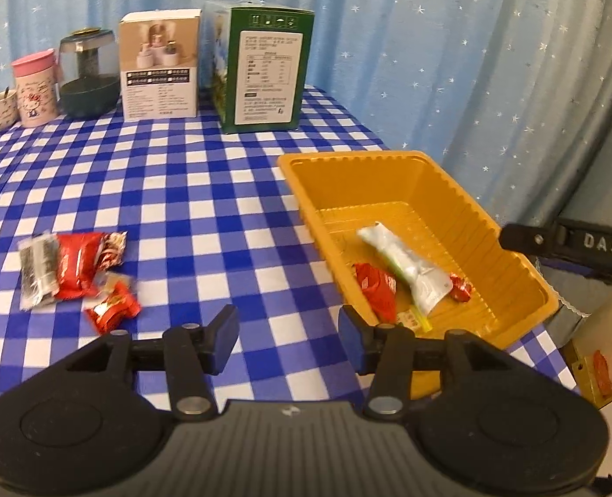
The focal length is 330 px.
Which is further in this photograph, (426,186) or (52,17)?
(52,17)

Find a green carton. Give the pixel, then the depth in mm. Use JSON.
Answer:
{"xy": [264, 73], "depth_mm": 438}

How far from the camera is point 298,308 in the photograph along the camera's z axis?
0.963 feet

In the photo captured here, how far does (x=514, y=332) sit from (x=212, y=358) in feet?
0.800

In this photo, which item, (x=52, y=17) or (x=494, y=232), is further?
(x=52, y=17)

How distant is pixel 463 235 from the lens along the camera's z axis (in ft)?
1.179

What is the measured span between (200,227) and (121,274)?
10.3 cm

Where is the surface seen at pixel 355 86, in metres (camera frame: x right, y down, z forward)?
(0.137, -0.434, 0.799)

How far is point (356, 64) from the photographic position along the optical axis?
0.749 metres

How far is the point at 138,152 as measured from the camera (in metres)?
0.417

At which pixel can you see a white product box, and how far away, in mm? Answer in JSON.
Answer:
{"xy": [161, 69], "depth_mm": 441}

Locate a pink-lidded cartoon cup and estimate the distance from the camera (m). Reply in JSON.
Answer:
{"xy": [36, 91], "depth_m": 0.400}

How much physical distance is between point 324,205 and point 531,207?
3.590 feet

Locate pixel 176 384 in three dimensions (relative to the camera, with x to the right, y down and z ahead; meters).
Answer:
(-0.029, 0.032, 0.067)

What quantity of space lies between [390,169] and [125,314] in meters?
0.345

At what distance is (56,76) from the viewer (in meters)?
0.434

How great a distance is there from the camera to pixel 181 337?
9.0cm

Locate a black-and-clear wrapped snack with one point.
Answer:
[38, 273]

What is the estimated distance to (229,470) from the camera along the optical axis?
1.75 inches

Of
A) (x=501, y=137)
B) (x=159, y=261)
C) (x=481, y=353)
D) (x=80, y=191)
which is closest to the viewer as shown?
(x=481, y=353)

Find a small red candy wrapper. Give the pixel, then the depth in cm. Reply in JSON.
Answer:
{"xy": [112, 312], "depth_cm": 23.2}

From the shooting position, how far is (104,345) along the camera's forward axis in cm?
8.1

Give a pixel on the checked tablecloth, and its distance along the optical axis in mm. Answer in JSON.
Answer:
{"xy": [194, 200], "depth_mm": 367}
